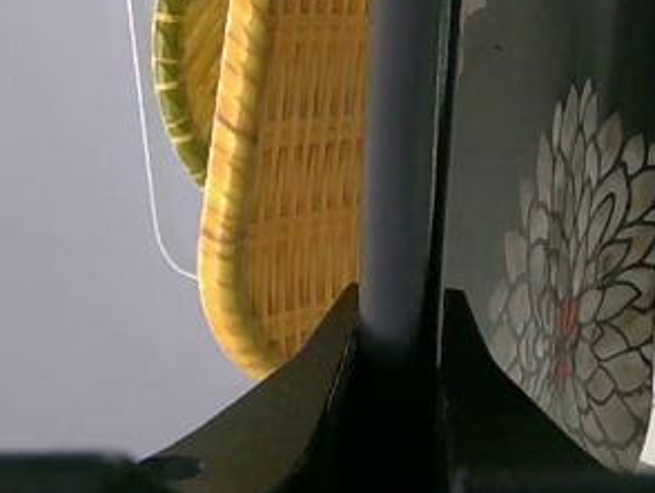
Input: From the camera's viewpoint, is point (x=63, y=139) closer in than point (x=297, y=304)?
Output: Nope
Input: What's the distance from my viewpoint to point (x=382, y=139)?
Output: I'd say 10.9 cm.
Input: Point (x=248, y=112) — depth?
Output: Point (x=248, y=112) sits about 24.5 cm away.
Input: Camera-to-point (x=604, y=235) range?
Output: Approximately 19.7 cm.
Input: Please report the distance between the lens and point (x=600, y=143).
Output: Depth: 18.9 cm.
Input: Work out how far point (x=341, y=168) is from the camera's viewpoint.
Output: It's about 28.6 cm away.
